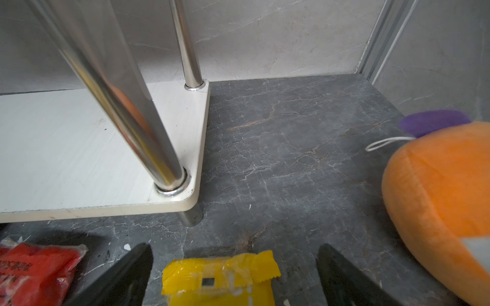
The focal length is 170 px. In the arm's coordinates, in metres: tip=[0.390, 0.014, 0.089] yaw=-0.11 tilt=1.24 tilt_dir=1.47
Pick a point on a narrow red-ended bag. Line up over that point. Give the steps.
Narrow red-ended bag: at (36, 268)
Where the gripper would land: (236, 276)
Error right in the picture ≈ -0.162 m
Error up in the picture ≈ 0.007 m
Picture right, in the arm's axes = (cos(yaw), sin(yaw)) = (cos(-0.11), sin(-0.11)) = (0.994, -0.110)
Picture up, in the arm's axes = (-sin(yaw), cos(yaw)) = (0.110, 0.994)
Move = error right × picture right + error up × picture up = -0.162 × (0.994, -0.110) + 0.007 × (0.110, 0.994) = (-0.160, 0.025) m
Goal = tip + move = (0.390, 0.014) + (-0.160, 0.025) = (0.230, 0.039) m
Length of the move = √((-0.160)² + 0.025²) = 0.162 m
Already lined up (within 0.02 m)? 0.162 ≥ 0.02, so no
